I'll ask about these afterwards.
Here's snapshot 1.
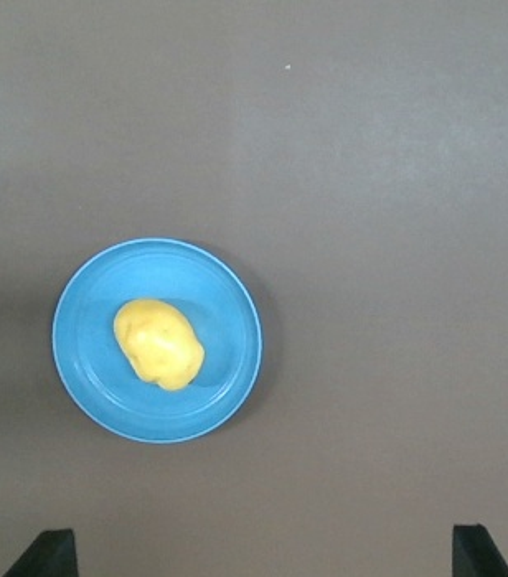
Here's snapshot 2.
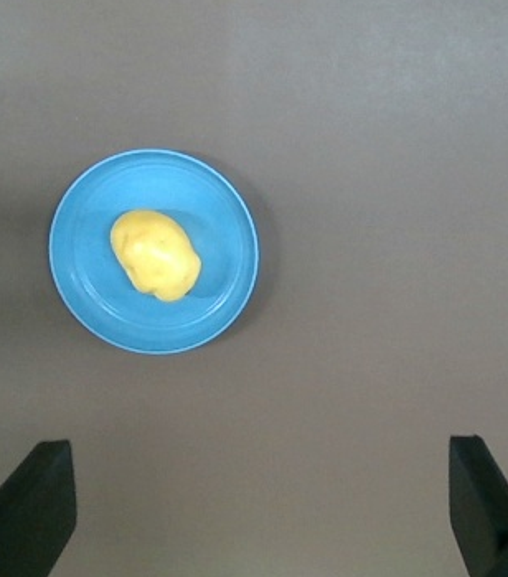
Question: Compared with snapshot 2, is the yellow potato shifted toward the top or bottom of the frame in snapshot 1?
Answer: bottom

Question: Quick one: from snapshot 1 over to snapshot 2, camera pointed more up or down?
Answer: down

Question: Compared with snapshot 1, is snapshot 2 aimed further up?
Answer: no

